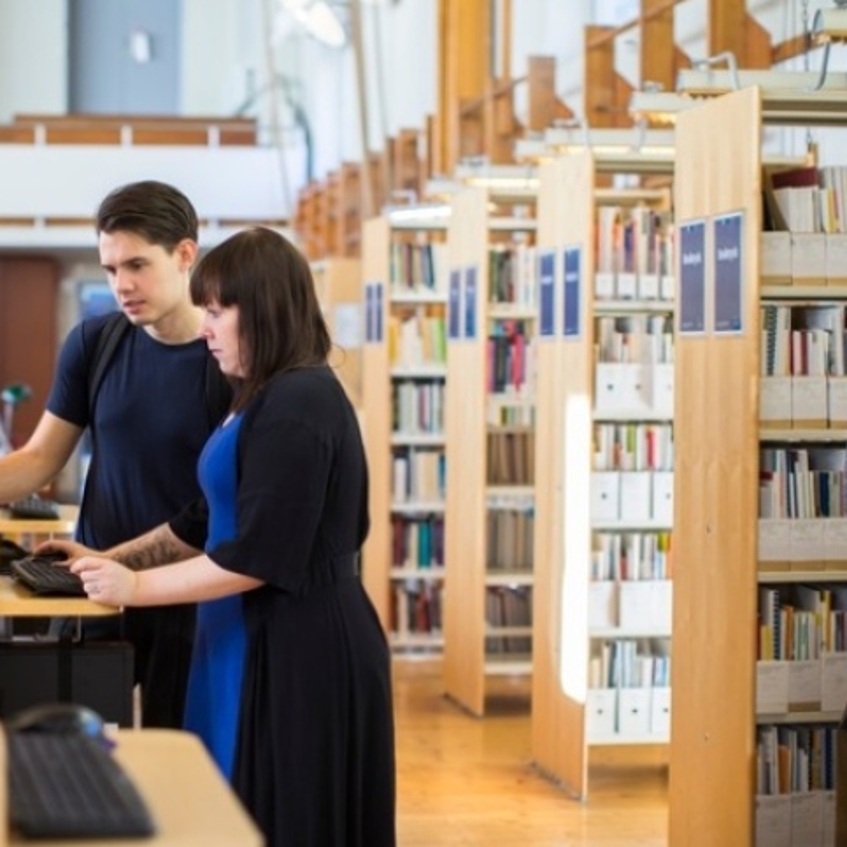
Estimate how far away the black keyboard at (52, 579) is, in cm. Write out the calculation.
Edge pixels: (13, 576), (78, 576)
Real span: about 12.4 cm
Span in the image = 78 - 13 = 65 px
Focal length: about 1950 px
Depth = focal length * real span / span in the image = 1950 * 12.4 / 65 = 372.0 cm
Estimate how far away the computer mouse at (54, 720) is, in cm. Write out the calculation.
Edge pixels: (7, 719), (103, 727)
Real span: about 12.2 cm
Span in the image = sqrt((103 - 7)^2 + (727 - 719)^2) = 96 px
Depth = focal length * real span / span in the image = 1950 * 12.2 / 96 = 247.8 cm
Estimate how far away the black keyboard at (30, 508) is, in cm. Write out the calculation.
Edge pixels: (8, 507), (58, 510)
Real span: about 16.2 cm
Span in the image = sqrt((58 - 8)^2 + (510 - 507)^2) = 50 px
Depth = focal length * real span / span in the image = 1950 * 16.2 / 50 = 631.8 cm
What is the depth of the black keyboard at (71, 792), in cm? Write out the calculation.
Edge pixels: (7, 805), (146, 805)
Real span: about 15.5 cm
Span in the image = 146 - 7 = 139 px
Depth = focal length * real span / span in the image = 1950 * 15.5 / 139 = 217.4 cm
